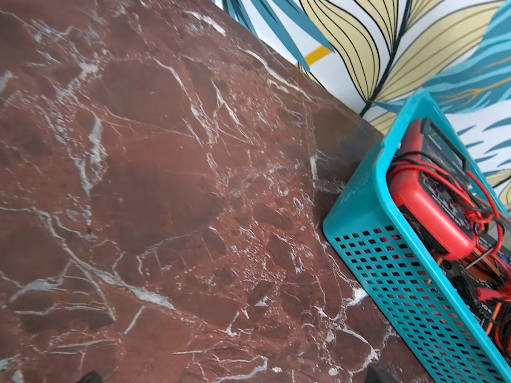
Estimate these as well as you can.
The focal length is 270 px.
### What is the depth gap between the gripper fingertips and the teal basket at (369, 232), along the approach direction only?
1: 7.1 inches
2: 3.8 inches
3: 13.1 inches
1

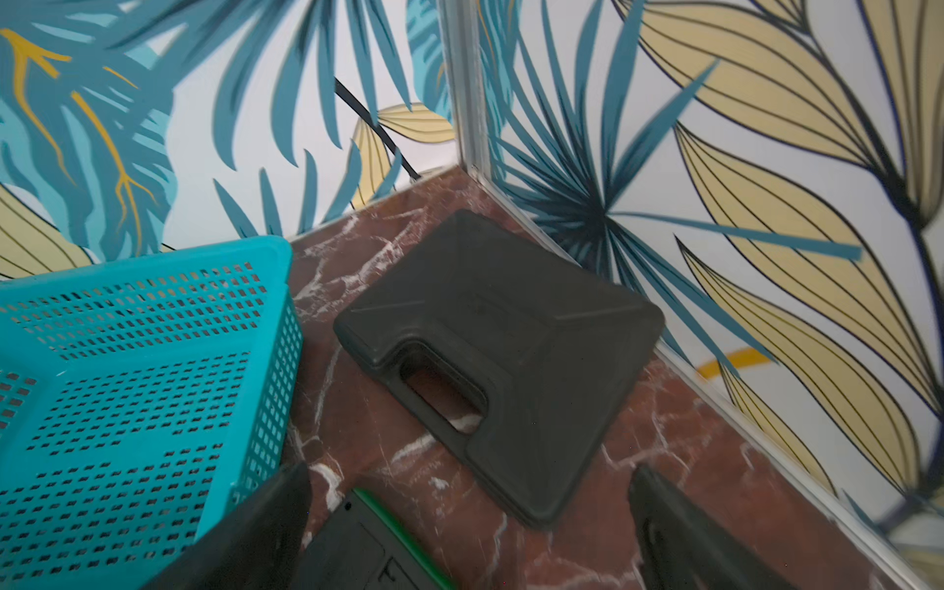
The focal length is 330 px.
### What is the depth gap between the gripper fingertips and the teal basket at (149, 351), along the approach direction only?
1: 17.4 inches
2: 9.3 inches
2

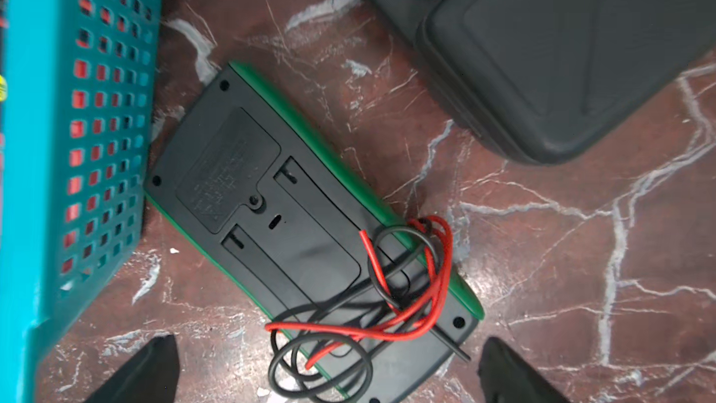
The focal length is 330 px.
### What is the depth gap between the gripper fingertips and the face-down green-edged multimeter, along the approach direction only?
1: 3.3 inches
2: 2.2 inches
3: 1.4 inches
4: 1.0 inches
1

